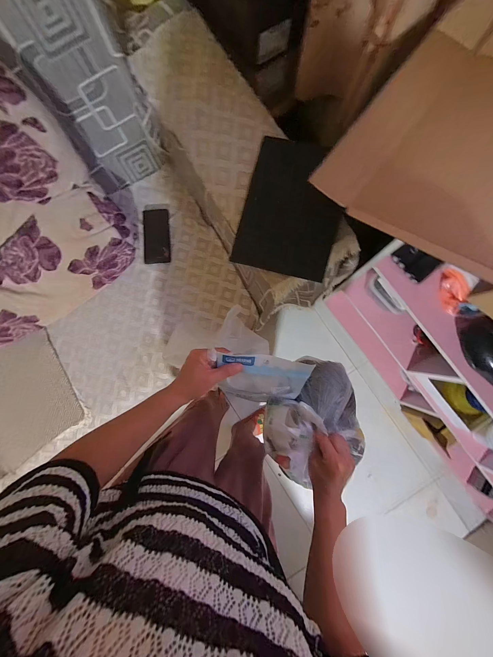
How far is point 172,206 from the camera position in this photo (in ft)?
2.721

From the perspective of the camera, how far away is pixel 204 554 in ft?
0.764

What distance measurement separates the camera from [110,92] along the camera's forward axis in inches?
26.27

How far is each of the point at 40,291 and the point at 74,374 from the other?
27.5 cm

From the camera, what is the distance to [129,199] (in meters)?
0.853

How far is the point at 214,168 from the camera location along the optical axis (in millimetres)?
653

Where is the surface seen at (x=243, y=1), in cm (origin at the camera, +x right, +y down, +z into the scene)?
(-0.7, -80.3, 60.0)

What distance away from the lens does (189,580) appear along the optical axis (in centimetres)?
20.6

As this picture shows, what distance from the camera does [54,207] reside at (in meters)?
0.649

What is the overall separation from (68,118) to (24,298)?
516 mm

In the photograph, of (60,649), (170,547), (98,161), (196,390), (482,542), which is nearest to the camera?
(60,649)

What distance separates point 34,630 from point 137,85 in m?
1.016

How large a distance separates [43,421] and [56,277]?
48.2 centimetres

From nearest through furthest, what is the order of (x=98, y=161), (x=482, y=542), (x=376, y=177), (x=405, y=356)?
(x=376, y=177) < (x=98, y=161) < (x=405, y=356) < (x=482, y=542)

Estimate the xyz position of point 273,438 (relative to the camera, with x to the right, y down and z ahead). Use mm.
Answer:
(47, 194, 429)

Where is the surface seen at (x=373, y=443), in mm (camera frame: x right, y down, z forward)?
(571, 516, 1098)

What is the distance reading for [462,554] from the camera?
3.014ft

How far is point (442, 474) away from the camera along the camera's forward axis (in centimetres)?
104.8

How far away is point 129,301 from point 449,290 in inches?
36.82

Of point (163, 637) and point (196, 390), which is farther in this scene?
point (196, 390)

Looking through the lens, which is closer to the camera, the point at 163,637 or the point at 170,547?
the point at 163,637

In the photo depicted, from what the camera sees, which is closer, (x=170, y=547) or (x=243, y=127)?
(x=170, y=547)

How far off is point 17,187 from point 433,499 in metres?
1.795
